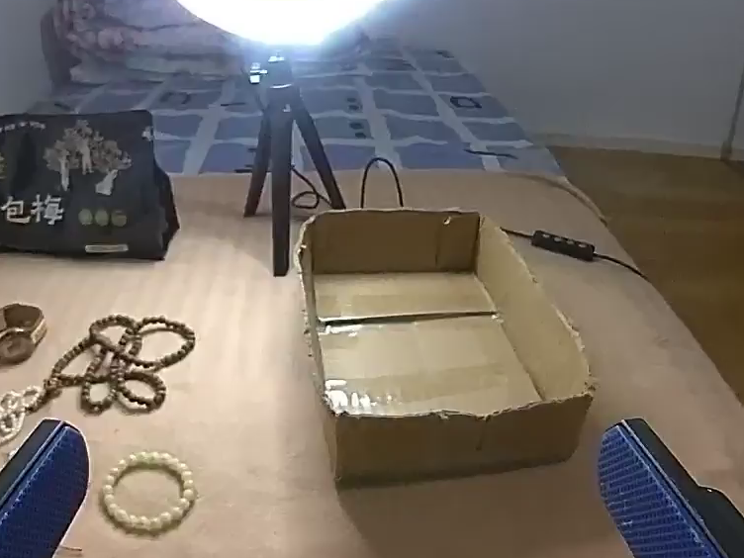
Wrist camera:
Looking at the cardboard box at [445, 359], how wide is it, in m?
Around 0.189 meters across.
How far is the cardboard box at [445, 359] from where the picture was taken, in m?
Close to 0.454 meters.
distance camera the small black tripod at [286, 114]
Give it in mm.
Approximately 568 millimeters.
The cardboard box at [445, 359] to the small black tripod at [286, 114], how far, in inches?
The distance is about 10.8 inches.
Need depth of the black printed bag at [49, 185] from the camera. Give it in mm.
It's about 567 millimeters away.
